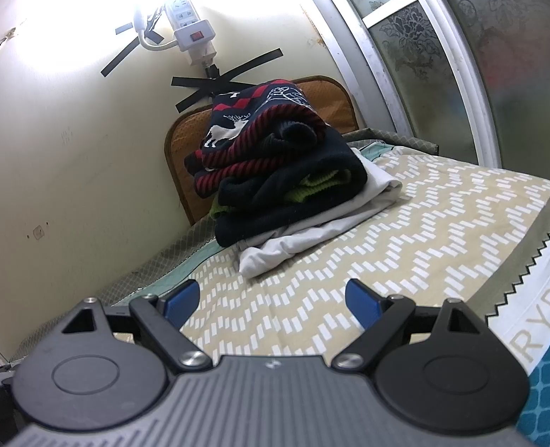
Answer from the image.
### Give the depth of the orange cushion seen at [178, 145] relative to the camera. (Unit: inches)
13.7

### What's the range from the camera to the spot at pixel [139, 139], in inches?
13.7

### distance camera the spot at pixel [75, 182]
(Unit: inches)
12.9

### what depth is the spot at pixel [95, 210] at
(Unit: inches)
13.6

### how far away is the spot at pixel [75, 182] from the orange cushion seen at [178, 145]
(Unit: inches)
7.2

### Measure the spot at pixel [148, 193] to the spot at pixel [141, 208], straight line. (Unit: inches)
1.0

